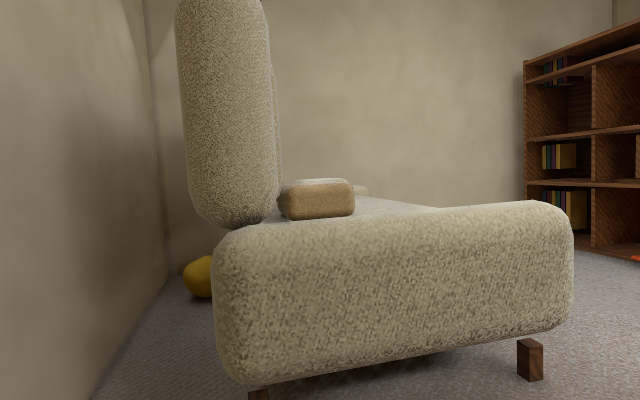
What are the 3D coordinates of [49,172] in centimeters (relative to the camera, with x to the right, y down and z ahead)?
(-87.6, -8.9, 115.9)

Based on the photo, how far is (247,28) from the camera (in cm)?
92.5

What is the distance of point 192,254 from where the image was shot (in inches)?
114.64

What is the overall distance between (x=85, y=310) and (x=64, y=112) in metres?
0.734

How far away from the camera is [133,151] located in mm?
2151

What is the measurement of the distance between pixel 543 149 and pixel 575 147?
0.245 meters

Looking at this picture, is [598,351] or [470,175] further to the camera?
[470,175]

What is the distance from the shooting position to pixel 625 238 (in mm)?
2866

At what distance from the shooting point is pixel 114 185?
1.768m

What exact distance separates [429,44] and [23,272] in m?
3.331

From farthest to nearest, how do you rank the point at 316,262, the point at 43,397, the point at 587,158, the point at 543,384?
the point at 587,158 > the point at 543,384 > the point at 43,397 > the point at 316,262

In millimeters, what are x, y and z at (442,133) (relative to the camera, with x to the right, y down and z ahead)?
(1148, -623, 3354)

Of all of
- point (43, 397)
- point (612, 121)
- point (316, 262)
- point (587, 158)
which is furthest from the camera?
point (587, 158)

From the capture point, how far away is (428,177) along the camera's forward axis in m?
3.352

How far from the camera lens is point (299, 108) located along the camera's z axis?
3031 mm

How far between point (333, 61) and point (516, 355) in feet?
8.304

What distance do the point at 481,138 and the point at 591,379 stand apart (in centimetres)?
258.7

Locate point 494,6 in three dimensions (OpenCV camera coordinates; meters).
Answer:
(1.652, -1.832, 3.388)

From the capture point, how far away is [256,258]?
86.5 cm

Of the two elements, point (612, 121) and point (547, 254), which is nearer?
point (547, 254)

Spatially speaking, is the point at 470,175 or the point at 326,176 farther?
the point at 470,175

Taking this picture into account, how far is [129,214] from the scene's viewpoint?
1.975 m

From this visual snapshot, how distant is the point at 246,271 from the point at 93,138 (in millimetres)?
1145
